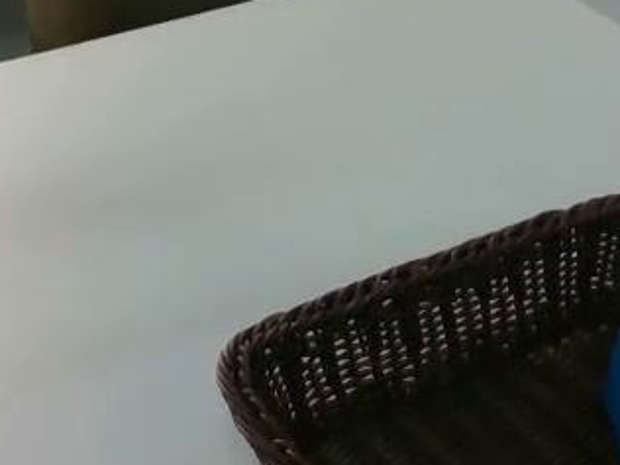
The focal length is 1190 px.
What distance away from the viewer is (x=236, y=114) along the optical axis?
867mm

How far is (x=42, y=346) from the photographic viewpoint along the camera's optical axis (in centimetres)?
66.7

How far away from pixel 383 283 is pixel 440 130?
0.27 metres

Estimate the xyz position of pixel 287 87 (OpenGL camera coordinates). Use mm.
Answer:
(-17, 109, -899)

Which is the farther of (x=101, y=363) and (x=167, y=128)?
(x=167, y=128)

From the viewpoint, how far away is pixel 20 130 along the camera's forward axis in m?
0.84

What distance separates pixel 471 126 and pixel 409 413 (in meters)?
0.30

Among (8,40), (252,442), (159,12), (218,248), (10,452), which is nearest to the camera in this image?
(252,442)

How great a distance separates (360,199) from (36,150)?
0.742ft

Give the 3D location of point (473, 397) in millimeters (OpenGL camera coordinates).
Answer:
(87, -88, -636)

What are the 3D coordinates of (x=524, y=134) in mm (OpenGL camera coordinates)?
(154, 70, -860)

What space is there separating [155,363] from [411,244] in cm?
18.8

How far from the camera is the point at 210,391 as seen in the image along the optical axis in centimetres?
64.5

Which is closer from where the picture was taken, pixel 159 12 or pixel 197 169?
pixel 197 169

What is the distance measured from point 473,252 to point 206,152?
25.7 cm

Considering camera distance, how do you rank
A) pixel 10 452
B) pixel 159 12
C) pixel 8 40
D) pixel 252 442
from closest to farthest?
1. pixel 252 442
2. pixel 10 452
3. pixel 8 40
4. pixel 159 12

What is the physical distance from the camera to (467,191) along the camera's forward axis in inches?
31.55

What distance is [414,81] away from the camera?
91.4 cm

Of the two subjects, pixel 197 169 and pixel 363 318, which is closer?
pixel 363 318

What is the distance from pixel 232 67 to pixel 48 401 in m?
0.37

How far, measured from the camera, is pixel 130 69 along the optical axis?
911mm

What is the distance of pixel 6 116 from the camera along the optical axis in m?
0.85

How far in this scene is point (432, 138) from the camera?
2.792 ft
